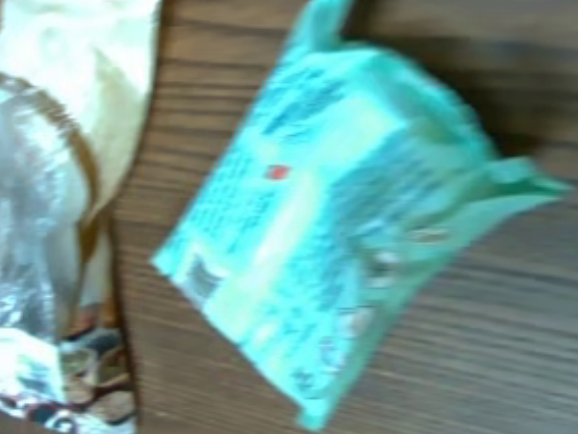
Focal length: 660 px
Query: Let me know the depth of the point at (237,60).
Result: It's 199 millimetres away.
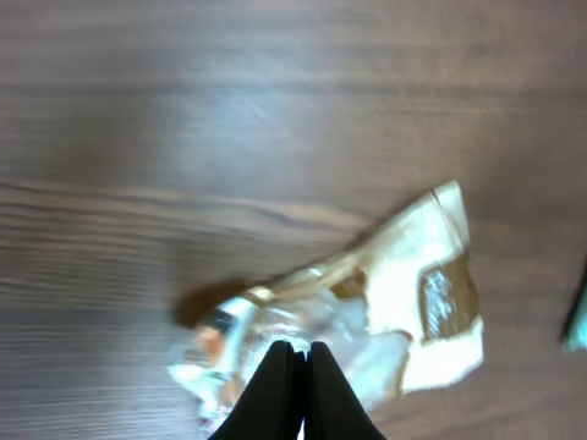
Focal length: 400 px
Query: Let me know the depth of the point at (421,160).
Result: It's 274 millimetres away.
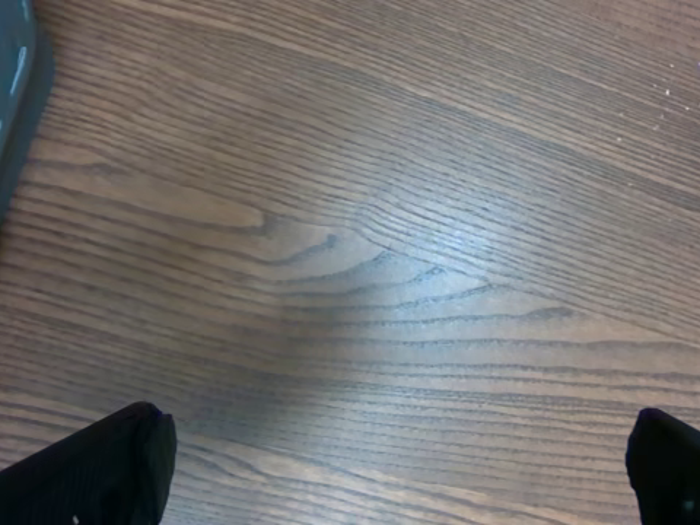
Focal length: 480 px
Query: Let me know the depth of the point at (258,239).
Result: It's 257 millimetres away.
